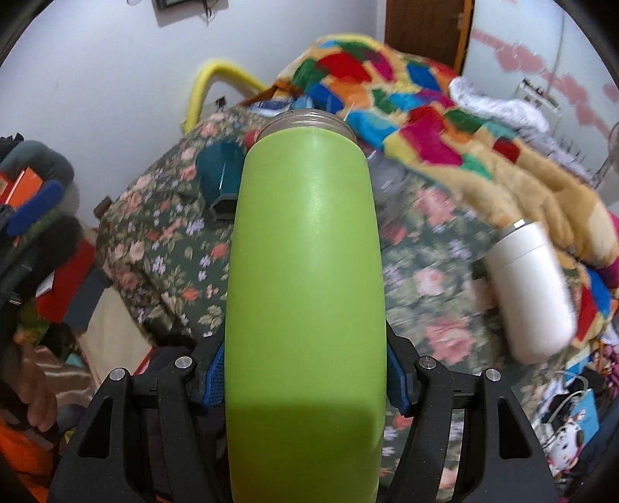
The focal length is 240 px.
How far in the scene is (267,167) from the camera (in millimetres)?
83

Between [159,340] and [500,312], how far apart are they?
1.608 ft

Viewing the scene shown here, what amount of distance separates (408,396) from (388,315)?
0.16 metres

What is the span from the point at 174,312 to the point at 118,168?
3.666 ft

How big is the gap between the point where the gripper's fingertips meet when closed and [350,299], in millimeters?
64

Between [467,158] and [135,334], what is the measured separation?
898 mm

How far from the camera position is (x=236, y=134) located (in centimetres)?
51.6

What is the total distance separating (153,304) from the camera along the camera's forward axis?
31.6cm

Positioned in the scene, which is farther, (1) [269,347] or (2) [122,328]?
(2) [122,328]

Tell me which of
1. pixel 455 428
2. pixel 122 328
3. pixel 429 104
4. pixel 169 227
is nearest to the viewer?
pixel 455 428

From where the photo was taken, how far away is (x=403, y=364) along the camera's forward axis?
73 mm

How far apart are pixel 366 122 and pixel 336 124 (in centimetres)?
49.5

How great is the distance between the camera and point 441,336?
0.20 metres

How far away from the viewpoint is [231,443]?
0.07 meters

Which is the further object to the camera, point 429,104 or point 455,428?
point 429,104

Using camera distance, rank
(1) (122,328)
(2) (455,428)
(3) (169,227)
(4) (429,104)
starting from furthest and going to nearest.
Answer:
1. (4) (429,104)
2. (1) (122,328)
3. (3) (169,227)
4. (2) (455,428)

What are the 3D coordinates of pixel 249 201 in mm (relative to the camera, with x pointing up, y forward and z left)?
(20, 85, 19)

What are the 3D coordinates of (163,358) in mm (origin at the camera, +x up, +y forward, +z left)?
(-159, 298, 214)

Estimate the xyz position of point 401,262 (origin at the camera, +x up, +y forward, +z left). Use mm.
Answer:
(-7, 242, -107)

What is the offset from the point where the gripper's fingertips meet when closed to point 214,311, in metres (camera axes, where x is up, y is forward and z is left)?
(-0.023, 0.110, 0.095)

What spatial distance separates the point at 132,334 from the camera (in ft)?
1.47

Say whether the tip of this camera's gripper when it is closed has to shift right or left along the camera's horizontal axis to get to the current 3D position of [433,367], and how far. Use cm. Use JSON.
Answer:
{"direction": "right", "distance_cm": 4.6}

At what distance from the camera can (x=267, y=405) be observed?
0.202 feet

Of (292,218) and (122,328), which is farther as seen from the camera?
(122,328)

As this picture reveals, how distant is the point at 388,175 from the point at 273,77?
158.0 centimetres

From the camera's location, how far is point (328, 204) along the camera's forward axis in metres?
0.08

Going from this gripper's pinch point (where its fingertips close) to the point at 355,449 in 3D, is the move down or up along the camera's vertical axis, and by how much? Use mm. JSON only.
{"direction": "down", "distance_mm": 26}
